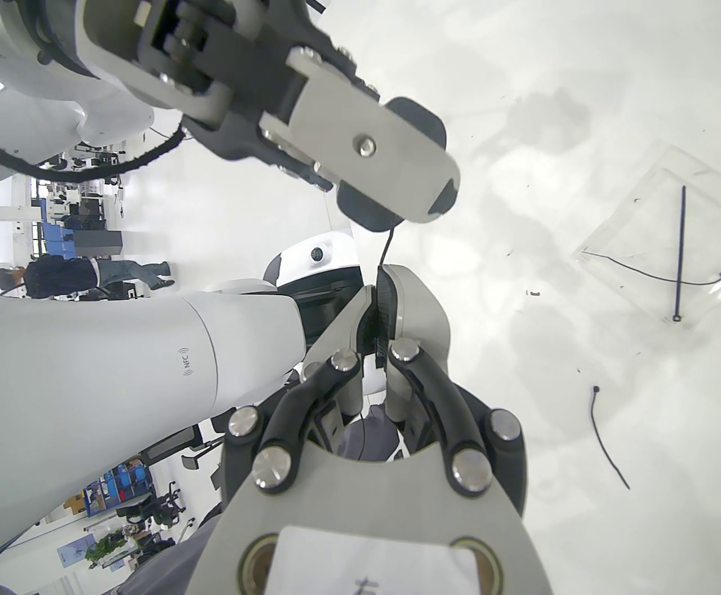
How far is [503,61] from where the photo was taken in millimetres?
251

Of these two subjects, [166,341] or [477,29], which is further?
[166,341]

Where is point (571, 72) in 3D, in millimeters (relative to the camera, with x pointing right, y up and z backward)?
(171, 182, -220)

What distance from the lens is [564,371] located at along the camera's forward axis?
24.6 cm

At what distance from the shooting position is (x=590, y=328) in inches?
9.09

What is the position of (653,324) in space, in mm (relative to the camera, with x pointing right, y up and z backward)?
(222, -32, -204)

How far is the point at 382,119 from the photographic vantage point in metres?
0.08

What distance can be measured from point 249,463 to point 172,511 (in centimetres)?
553.5

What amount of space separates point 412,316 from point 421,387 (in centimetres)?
2.7

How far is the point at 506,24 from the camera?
24.4 centimetres

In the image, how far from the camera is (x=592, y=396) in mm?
234

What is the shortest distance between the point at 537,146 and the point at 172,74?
0.28 m

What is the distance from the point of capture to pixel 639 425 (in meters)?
0.21

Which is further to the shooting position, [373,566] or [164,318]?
[164,318]

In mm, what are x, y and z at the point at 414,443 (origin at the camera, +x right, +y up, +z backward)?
(14, -49, -83)

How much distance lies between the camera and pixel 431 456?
0.06 m

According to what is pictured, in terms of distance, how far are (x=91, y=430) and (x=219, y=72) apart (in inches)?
15.74

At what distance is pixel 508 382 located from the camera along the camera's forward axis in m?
0.28

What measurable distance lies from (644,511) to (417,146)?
1.162 feet

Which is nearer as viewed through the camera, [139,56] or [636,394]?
[139,56]

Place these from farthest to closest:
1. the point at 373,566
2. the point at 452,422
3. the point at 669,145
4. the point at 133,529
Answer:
the point at 133,529 > the point at 669,145 > the point at 452,422 > the point at 373,566

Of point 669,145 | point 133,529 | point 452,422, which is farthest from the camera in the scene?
point 133,529

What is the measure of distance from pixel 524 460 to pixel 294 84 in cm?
11.1
